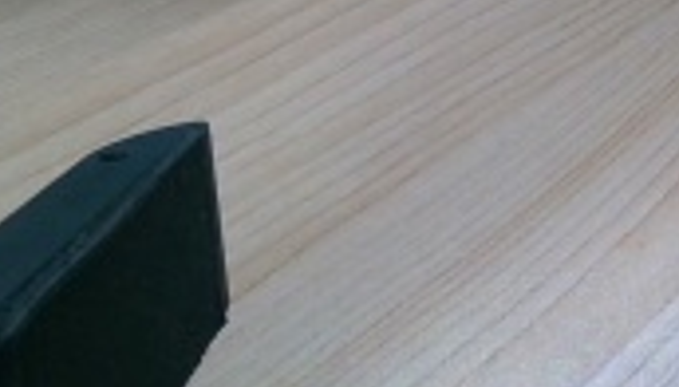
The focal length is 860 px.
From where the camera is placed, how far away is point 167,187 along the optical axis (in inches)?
3.36

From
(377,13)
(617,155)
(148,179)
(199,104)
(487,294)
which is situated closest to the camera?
(148,179)

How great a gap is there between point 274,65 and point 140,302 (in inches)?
6.78

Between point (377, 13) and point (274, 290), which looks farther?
point (377, 13)

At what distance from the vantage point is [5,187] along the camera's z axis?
222mm

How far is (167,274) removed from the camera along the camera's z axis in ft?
0.283

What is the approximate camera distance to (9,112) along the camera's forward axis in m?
0.242

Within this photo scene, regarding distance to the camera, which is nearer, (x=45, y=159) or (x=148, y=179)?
(x=148, y=179)

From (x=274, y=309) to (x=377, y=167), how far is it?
0.047 metres

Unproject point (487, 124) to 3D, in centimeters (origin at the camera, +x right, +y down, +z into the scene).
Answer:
(3.9, -1.8, 22.2)

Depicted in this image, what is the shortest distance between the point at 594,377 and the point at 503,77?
0.319 feet

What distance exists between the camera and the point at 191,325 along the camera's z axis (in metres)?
0.092

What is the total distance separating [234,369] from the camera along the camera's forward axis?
17.9 centimetres

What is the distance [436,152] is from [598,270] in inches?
2.08

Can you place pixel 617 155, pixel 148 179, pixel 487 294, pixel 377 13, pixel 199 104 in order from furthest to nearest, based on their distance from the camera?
pixel 377 13
pixel 199 104
pixel 617 155
pixel 487 294
pixel 148 179

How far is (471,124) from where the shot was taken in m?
0.222

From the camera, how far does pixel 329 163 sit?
21.7cm

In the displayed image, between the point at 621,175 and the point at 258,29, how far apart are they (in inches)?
4.63

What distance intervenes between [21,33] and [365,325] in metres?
0.150

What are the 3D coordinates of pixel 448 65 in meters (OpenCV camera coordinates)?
(0.031, -0.036, 0.241)

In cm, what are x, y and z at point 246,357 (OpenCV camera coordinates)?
(-1.7, 3.2, 18.0)

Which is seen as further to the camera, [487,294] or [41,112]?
[41,112]

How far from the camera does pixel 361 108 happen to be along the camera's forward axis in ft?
0.759
